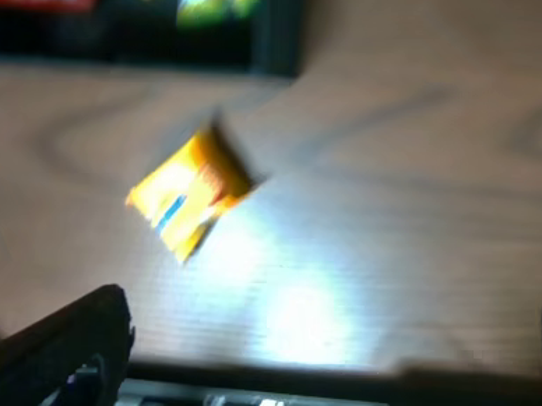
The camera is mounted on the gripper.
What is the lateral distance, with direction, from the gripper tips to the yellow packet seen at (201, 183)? 81 millimetres left
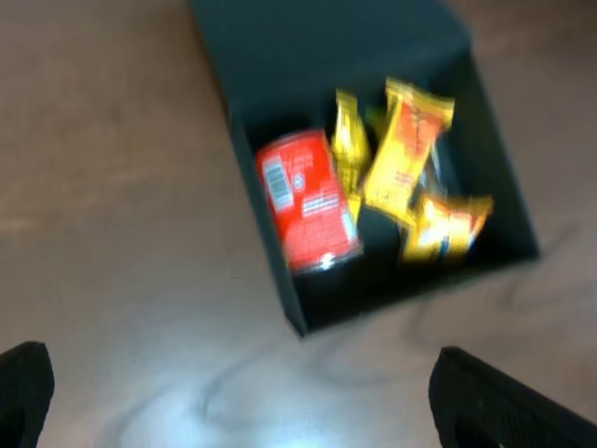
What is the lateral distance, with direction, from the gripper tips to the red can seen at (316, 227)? 60 millimetres right
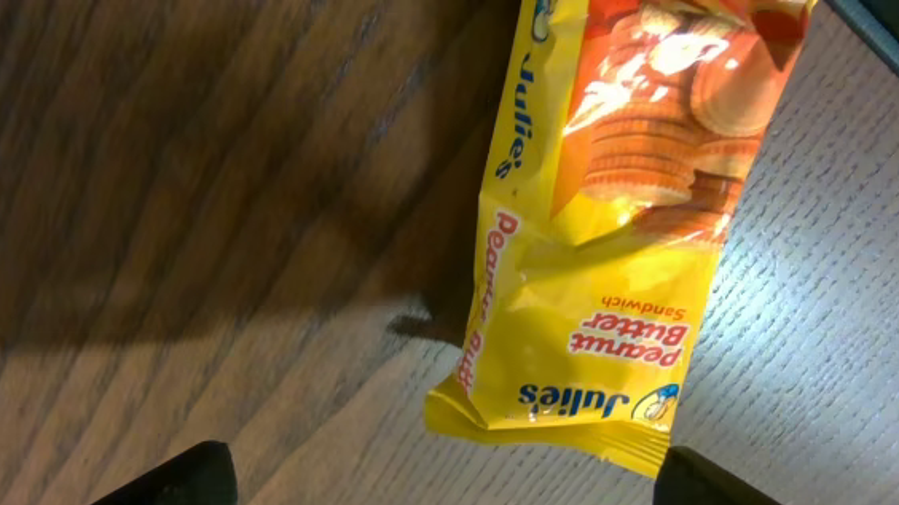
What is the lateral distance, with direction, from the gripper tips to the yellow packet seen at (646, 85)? 34 millimetres right
